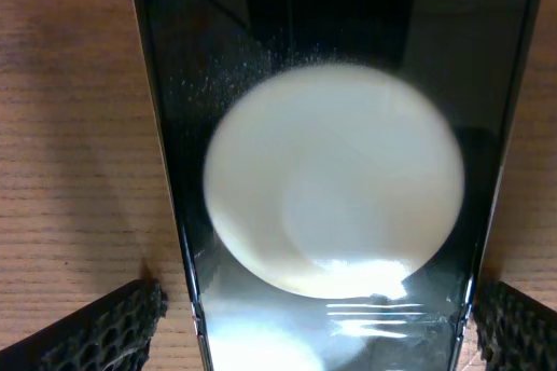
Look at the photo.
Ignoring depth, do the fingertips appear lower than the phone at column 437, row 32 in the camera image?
yes
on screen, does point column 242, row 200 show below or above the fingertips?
above
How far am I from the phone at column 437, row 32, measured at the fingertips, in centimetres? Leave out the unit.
7.2
